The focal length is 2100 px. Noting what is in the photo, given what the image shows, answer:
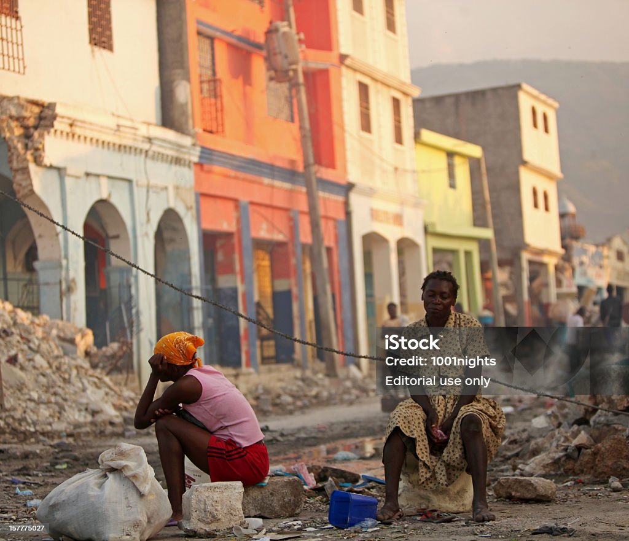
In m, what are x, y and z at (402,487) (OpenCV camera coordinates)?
(0.54, 1.32, 12.77)

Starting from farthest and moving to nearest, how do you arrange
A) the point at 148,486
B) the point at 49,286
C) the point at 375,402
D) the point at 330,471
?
the point at 375,402
the point at 49,286
the point at 330,471
the point at 148,486

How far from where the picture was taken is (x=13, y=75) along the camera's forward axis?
1188 inches

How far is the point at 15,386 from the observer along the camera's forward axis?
1029 inches

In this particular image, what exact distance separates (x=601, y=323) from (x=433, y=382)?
3780cm

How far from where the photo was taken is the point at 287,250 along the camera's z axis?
4594cm

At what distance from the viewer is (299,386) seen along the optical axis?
4184 cm

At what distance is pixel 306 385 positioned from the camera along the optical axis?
4269 cm

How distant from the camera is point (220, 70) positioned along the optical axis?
41.2m

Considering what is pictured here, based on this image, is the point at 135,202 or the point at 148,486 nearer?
the point at 148,486

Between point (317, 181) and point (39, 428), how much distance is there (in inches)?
914

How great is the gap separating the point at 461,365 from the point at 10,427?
12893mm

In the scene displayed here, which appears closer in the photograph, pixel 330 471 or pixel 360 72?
pixel 330 471

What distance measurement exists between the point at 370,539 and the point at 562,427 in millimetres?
7604

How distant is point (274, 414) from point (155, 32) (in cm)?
816

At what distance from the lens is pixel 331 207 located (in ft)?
162

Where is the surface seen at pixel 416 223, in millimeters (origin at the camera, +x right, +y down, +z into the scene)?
(2839, -1304, 58656)

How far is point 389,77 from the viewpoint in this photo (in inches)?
2151

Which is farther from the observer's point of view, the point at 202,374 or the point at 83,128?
the point at 83,128

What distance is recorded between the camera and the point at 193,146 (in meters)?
38.2

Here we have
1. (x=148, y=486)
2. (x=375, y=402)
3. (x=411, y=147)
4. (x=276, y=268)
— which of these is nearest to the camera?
(x=148, y=486)

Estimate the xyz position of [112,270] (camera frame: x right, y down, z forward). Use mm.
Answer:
(-3358, 0, 34844)

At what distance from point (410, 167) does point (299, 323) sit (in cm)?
1292
